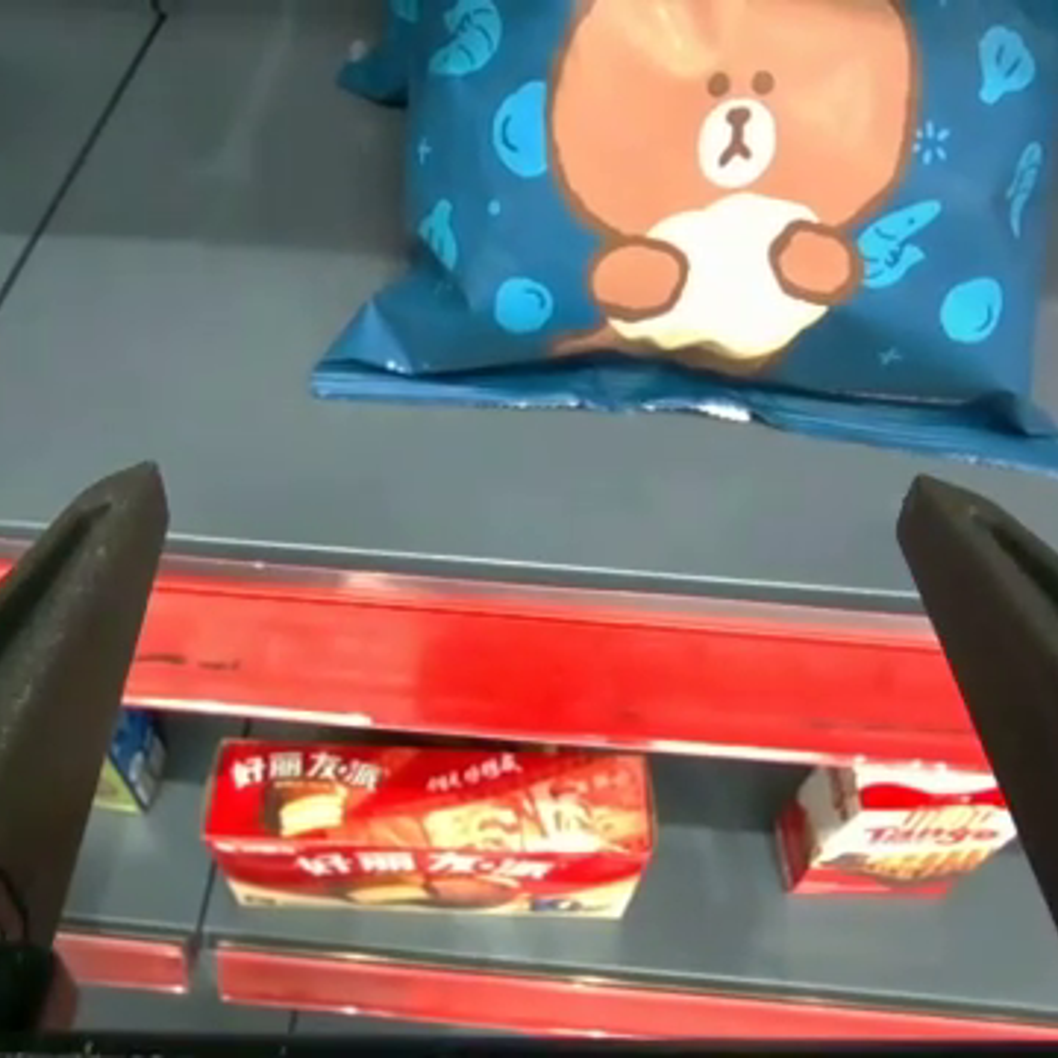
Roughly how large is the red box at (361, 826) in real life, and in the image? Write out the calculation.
Physical span ≈ 24.1 cm
Edge pixels: (206, 822), (650, 835)
Apparent span = √((650 − 206)² + (835 − 822)²) = 444 px
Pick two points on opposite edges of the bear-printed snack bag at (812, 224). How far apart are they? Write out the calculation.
Physical span ≈ 16.7 cm
Edge pixels: (402, 206), (1045, 235)
Apparent span = √((1045 − 402)² + (235 − 206)²) = 644 px
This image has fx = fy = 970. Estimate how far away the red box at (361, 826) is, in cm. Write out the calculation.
Depth = focal length × physical span ÷ apparent span = 970 × 24.1 ÷ 444 = 52.7 cm
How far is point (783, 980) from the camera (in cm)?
58.7
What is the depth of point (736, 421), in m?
0.282
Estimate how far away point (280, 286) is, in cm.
31.7
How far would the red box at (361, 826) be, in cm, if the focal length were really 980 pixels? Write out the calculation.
Depth = focal length × physical span ÷ apparent span = 980 × 24.1 ÷ 444 = 53.2 cm
